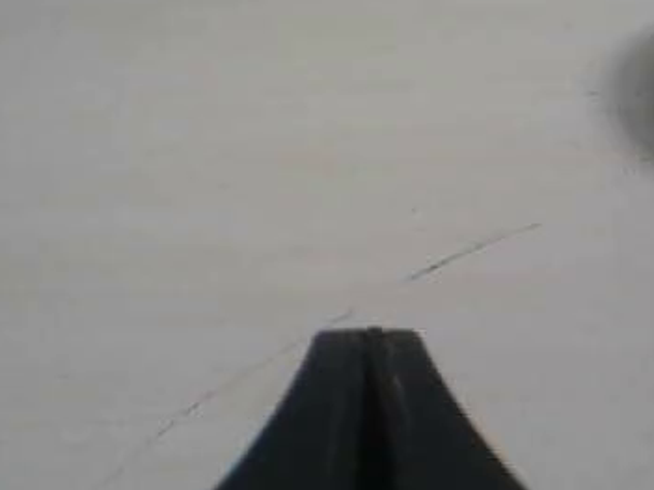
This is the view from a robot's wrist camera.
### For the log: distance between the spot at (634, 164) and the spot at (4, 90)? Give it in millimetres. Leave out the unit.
349

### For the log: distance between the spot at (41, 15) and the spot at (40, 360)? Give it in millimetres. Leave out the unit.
314

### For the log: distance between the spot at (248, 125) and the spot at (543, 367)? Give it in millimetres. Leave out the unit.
213

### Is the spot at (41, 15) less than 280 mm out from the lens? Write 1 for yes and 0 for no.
0

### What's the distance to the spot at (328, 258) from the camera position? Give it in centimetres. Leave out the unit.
39.3

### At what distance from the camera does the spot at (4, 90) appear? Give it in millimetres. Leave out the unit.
530

